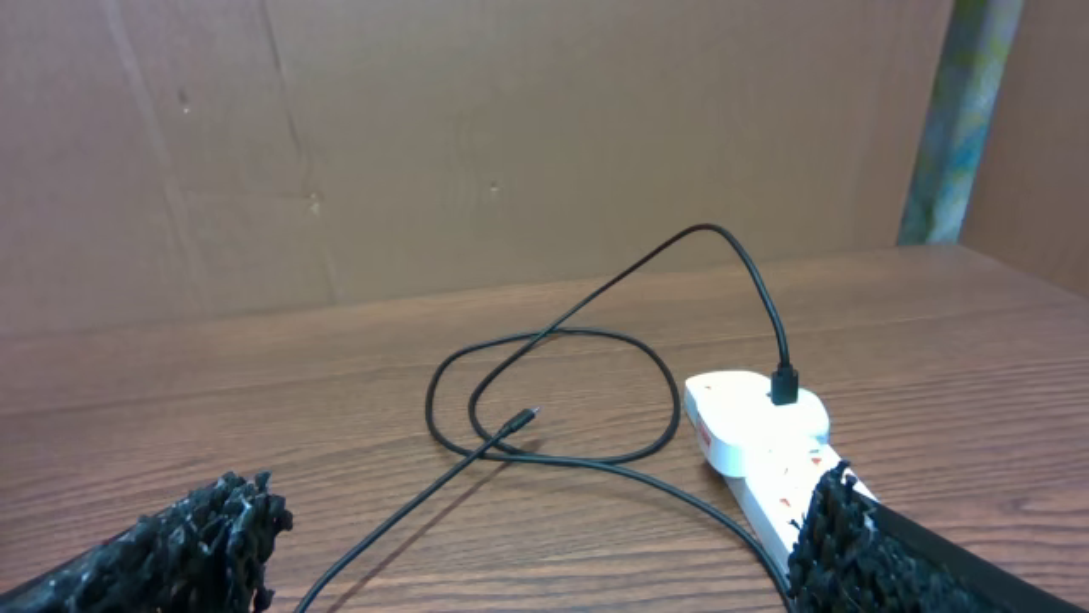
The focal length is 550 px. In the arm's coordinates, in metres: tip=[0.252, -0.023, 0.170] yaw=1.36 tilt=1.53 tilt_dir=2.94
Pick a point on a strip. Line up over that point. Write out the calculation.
Strip: at (768, 433)
Where the gripper would land: below the picture
Offset right in the picture ~ 0.112 m
Offset up in the picture ~ 0.166 m
Picture right, in the arm's axes = (cos(yaw), sin(yaw)) = (cos(1.36), sin(1.36)) = (0.209, 0.978)
Picture up, in the arm's axes = (-sin(yaw), cos(yaw)) = (-0.978, 0.209)
Move = offset right * picture right + offset up * picture up = 0.112 * (0.209, 0.978) + 0.166 * (-0.978, 0.209) = (-0.139, 0.144) m
Target = tip + move = (0.252, -0.023) + (-0.139, 0.144) = (0.113, 0.121) m
Distance to move = sqrt((-0.139)**2 + 0.144**2) = 0.200 m
Already lined up (within 0.02 m)? 0.200 >= 0.02, so no
